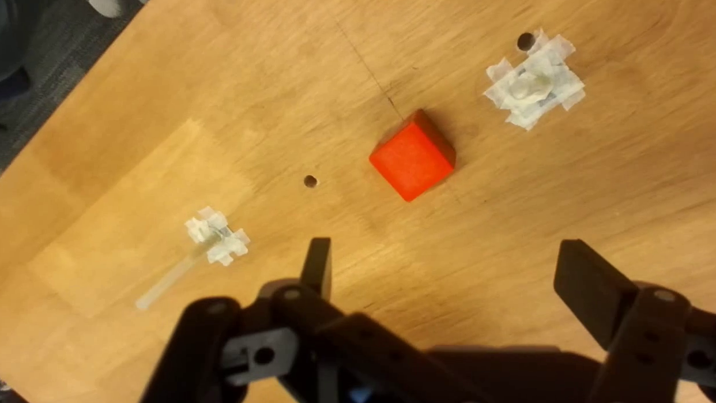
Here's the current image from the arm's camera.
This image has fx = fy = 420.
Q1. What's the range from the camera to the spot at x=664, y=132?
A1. 23.2 cm

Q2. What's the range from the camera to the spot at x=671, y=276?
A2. 26.6 cm

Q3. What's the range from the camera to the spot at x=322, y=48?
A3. 25.7 cm

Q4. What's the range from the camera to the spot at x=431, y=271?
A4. 30.8 cm

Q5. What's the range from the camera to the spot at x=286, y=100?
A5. 27.7 cm

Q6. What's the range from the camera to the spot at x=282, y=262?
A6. 33.8 cm

